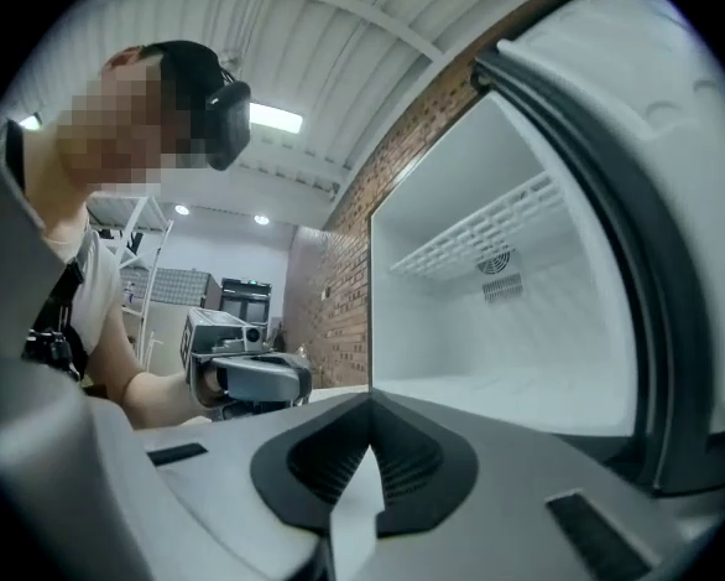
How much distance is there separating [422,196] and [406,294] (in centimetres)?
22.3

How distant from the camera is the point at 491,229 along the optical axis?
0.885ft

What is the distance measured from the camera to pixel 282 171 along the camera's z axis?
2049 millimetres

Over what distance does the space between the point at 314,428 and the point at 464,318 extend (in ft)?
1.278

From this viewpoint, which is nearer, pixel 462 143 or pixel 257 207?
pixel 462 143

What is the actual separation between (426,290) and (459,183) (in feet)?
0.819

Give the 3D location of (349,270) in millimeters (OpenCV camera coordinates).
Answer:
(-100, -152, 1425)

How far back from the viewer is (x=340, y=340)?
4.468ft

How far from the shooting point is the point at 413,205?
404 millimetres

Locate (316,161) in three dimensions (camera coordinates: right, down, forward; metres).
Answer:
(-0.544, -1.470, 1.887)

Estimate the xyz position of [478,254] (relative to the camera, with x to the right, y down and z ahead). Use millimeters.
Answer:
(240, -77, 346)

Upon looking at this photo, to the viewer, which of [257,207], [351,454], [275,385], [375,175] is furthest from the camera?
[257,207]

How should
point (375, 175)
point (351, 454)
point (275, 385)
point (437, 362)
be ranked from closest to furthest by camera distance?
1. point (351, 454)
2. point (275, 385)
3. point (437, 362)
4. point (375, 175)

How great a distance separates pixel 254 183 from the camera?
2.018 m

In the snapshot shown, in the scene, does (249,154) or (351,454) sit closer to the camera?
(351,454)

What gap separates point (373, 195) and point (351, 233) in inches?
14.26

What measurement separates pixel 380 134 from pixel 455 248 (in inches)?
61.06

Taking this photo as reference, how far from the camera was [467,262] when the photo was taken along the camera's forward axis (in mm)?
380

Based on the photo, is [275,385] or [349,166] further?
[349,166]

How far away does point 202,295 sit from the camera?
210.7 centimetres

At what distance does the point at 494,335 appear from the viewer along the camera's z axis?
0.989 ft

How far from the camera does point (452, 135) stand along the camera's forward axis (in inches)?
9.65

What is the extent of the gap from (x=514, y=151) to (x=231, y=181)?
2.733m
